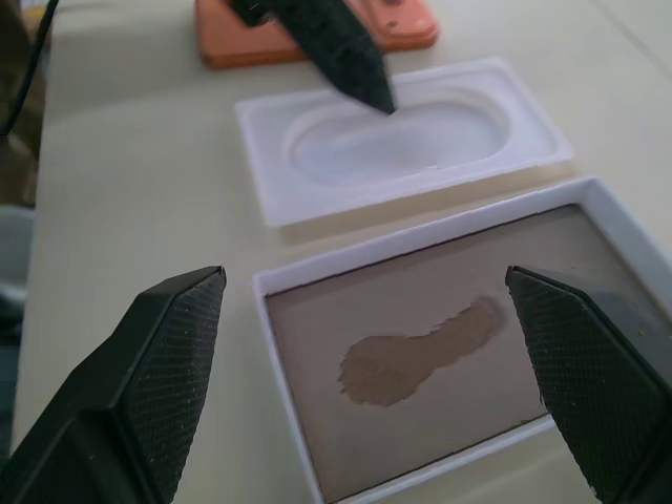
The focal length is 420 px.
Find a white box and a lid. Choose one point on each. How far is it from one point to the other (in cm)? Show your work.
White box: pixel (589, 193), depth ≈ 21.4 cm
Lid: pixel (326, 154), depth ≈ 22.8 cm
Gap across the image ≈ 13.9 cm
Depth gap = 22.8 - 21.4 = 1.4 cm
Total distance = sqrt(gap across the image^2 + depth gap^2) = sqrt(13.9^2 + 1.4^2) = 14.0 cm
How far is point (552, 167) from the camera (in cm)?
22.4
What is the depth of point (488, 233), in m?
0.203
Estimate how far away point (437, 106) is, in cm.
25.0
